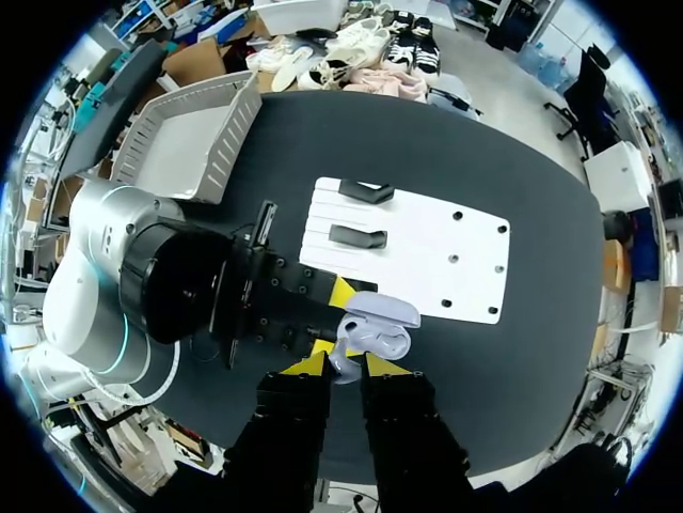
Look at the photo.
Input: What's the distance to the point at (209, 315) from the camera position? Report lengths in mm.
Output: 138 mm
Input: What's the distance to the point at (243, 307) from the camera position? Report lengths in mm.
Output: 150 mm
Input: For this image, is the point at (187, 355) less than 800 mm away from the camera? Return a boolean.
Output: True
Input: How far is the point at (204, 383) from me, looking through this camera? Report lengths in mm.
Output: 299 mm
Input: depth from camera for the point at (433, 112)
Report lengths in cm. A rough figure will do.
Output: 30 cm
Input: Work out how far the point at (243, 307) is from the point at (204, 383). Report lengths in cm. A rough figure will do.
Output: 29 cm
